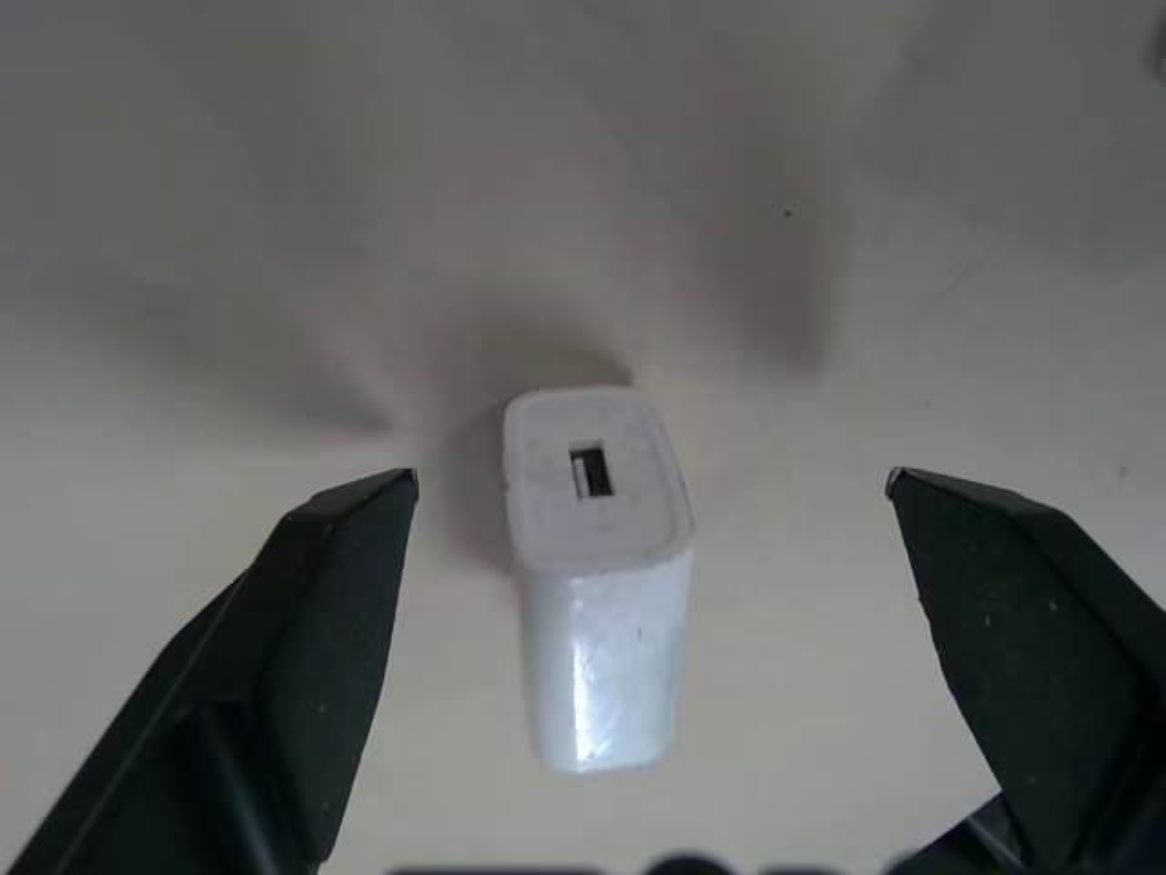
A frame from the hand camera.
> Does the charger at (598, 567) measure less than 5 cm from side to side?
Yep.
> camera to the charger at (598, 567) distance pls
3.5 in.
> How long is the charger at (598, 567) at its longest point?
2.5 in.
